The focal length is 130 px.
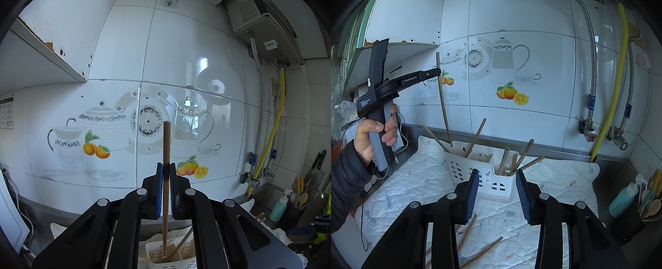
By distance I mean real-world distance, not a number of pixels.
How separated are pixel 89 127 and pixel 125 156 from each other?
10.2 centimetres

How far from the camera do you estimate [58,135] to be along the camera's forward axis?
0.22 m

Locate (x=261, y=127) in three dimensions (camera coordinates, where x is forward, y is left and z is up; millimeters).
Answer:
(336, -312, 20)

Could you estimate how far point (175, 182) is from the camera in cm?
9.1

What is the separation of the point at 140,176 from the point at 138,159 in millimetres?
44

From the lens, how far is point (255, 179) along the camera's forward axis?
0.35 metres

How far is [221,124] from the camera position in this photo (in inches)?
13.26

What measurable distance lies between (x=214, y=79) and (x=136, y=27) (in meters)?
0.25

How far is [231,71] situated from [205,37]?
0.431ft

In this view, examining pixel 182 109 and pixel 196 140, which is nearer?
pixel 182 109

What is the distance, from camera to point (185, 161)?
318 millimetres

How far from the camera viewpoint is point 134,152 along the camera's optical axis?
277 millimetres

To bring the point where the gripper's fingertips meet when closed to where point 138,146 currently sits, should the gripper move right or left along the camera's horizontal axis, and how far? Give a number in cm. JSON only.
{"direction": "left", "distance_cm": 6.3}

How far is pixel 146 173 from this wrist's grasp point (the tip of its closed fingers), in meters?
0.18

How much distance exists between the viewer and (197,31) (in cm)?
27.7

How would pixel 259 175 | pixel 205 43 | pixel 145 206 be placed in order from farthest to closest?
pixel 259 175 > pixel 205 43 > pixel 145 206

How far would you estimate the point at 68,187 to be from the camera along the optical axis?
0.24 meters

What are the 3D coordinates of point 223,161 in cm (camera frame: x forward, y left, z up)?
(35.8, -17.4, -8.4)

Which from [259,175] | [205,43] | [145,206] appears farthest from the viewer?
[259,175]

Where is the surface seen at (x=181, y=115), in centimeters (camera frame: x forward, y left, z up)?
(29.8, -3.4, 4.3)

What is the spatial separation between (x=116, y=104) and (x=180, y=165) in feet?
0.70

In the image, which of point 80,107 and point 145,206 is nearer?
point 145,206

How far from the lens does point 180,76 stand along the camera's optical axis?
0.28 metres

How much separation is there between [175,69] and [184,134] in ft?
0.52

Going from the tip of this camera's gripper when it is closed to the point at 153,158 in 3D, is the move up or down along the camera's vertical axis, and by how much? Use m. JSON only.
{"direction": "down", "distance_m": 0.023}

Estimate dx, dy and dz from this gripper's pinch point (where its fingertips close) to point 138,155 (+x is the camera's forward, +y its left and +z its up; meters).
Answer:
(0.150, 0.064, -0.013)

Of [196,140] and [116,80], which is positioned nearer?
[116,80]
